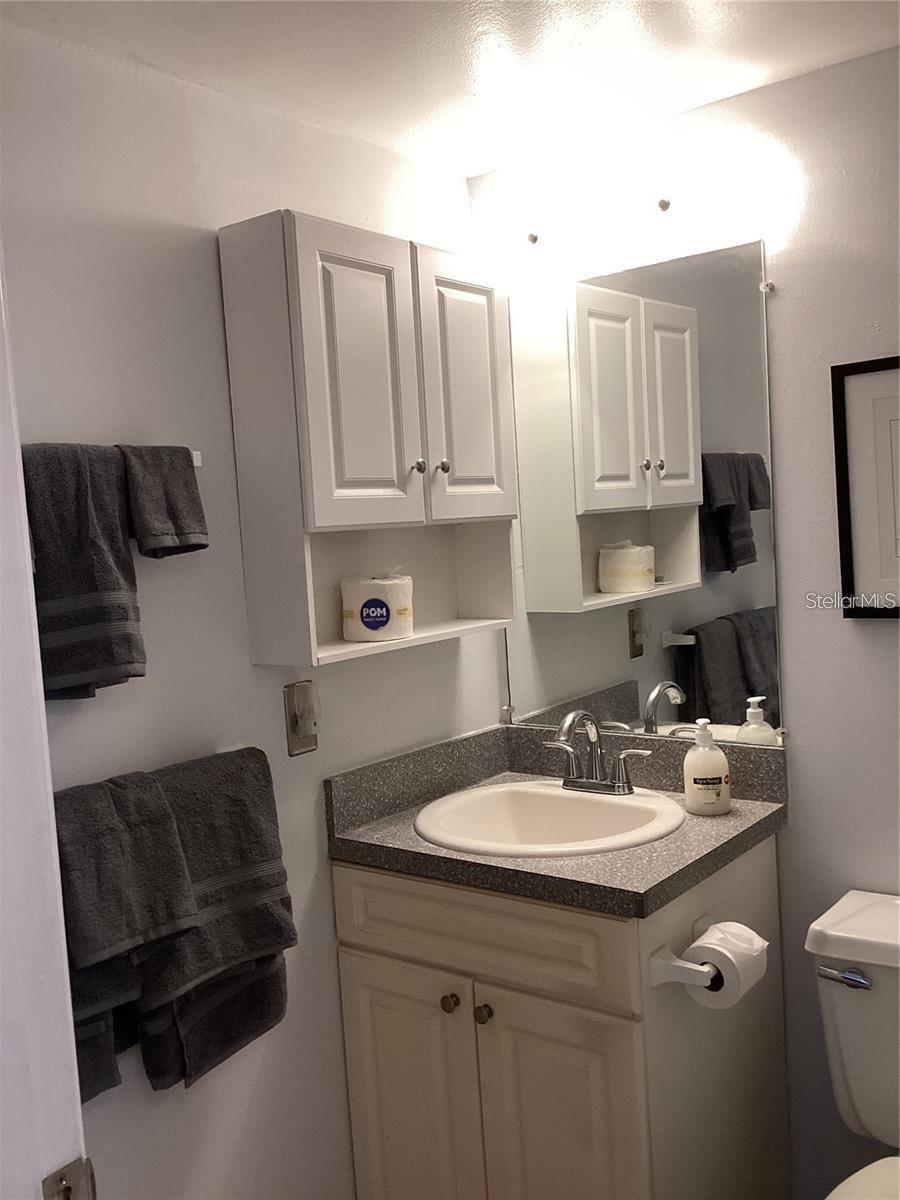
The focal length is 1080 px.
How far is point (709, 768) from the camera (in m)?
1.911
